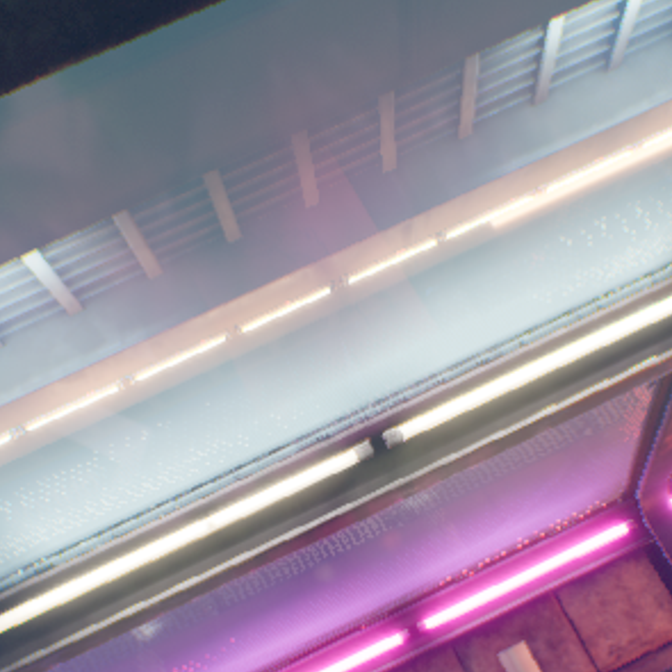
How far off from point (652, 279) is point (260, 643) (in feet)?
97.9

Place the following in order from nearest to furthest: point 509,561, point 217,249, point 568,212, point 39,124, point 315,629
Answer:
point 509,561 → point 315,629 → point 39,124 → point 217,249 → point 568,212

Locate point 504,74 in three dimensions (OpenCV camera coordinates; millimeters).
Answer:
(3408, -5034, 16010)

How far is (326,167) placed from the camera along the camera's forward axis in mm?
15804

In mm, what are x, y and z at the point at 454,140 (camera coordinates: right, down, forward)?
(2499, -3888, 16403)

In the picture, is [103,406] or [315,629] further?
[103,406]

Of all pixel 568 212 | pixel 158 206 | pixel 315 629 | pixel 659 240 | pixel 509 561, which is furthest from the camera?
pixel 659 240

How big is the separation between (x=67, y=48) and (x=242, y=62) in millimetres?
9796

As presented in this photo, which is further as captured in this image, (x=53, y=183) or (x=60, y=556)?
(x=60, y=556)

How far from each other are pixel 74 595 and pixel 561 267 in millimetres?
33008

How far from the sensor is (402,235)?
15.9 m

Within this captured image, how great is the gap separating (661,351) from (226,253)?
12222mm

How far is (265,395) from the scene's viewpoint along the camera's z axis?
56263mm

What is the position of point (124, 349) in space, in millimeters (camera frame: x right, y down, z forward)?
(-4194, 393, 14774)

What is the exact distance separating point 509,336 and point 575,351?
28.7m

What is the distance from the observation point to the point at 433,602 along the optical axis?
645cm

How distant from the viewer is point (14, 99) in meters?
10.4

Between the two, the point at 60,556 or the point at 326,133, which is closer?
the point at 326,133

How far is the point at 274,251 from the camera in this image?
15520 mm

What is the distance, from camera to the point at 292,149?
48.6 ft

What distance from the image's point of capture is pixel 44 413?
15232mm

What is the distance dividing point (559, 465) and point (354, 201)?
9152 millimetres

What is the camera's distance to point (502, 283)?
112 ft
